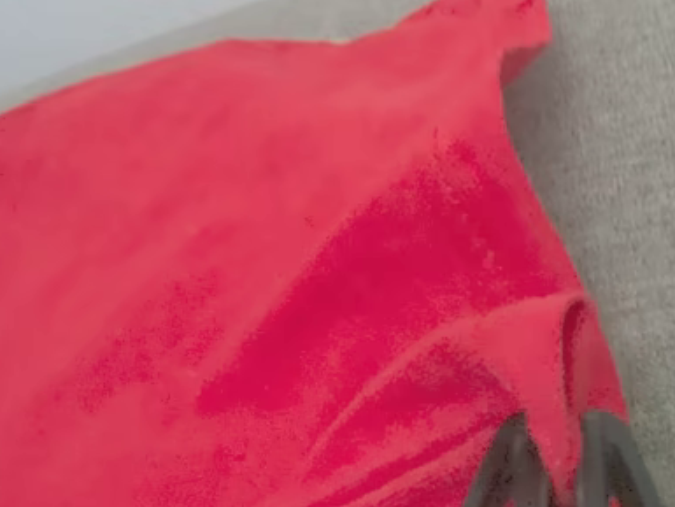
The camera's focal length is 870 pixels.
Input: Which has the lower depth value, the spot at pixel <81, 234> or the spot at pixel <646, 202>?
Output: the spot at pixel <646, 202>
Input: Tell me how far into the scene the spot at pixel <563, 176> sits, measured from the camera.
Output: roughly 18.4 centimetres
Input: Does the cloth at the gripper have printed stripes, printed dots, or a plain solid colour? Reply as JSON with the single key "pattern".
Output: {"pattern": "plain solid colour"}
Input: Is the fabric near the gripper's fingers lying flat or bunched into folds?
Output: It is bunched into folds.
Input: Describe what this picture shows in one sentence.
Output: A gripper's dark fingers are at a folded part of a bright red cloth that lies on a grey, fabric-like surface.
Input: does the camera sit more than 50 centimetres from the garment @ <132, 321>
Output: no
